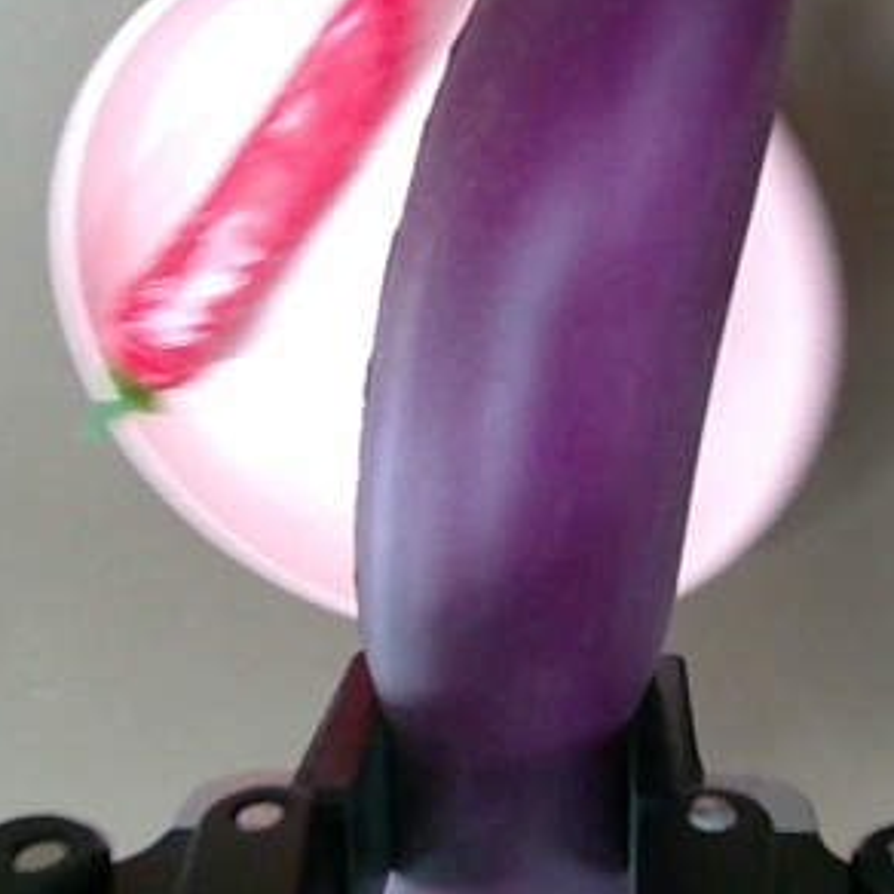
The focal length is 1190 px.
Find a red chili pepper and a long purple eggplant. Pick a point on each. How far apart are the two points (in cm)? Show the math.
Red chili pepper: at (200, 289), depth ≈ 30.1 cm
Long purple eggplant: at (583, 197), depth ≈ 11.6 cm
Difference across the image ≈ 9.9 cm
Depth difference = 30.1 − 11.6 = 18.5 cm
Total distance = √(difference across the image² + depth difference²) = √(9.9² + 18.5²) = 21.0 cm
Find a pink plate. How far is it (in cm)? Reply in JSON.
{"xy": [255, 445], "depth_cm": 33.6}
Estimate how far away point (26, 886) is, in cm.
10.4
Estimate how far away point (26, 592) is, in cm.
39.8
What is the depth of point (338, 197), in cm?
29.9
